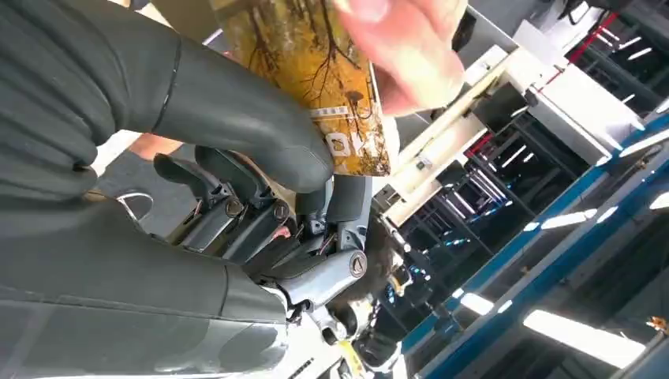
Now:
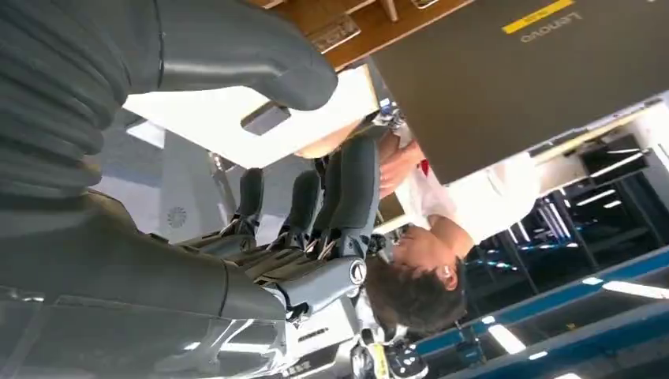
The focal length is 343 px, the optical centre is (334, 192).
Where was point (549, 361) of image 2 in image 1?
[515, 308]
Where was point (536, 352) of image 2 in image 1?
[503, 304]
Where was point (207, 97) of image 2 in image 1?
out of view
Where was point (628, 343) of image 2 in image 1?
[572, 267]
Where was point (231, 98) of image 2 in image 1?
out of view
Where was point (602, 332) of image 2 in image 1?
[550, 266]
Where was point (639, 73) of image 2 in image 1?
out of view
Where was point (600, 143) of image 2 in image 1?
[487, 96]
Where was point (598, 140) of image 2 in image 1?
[485, 94]
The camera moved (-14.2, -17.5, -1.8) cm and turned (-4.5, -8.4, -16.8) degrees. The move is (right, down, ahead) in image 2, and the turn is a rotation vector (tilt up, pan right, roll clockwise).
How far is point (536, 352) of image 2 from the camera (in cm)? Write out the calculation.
Match in image 1: (503, 304)
Lens distortion: small
Corrected for the turn = (503, 304) rotated by (4.5, 8.4, 16.8) degrees = (525, 336)
Shift in y = 336 − 352 = -16 px
Pixels from centre = 336 − 192 = 144 px
Depth = (focal length × move down − pixels from centre × move ahead) / shift = (343 × (-17.5) − 144 × (-1.8)) / (-16) = (-6002.5 − (-259.2)) / (-16) = -5743.3 / (-16) = 359.0 cm
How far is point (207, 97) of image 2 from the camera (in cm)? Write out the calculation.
Match in image 1: out of view, so can't triangulate
Depth by eye ≈ 45.8 cm
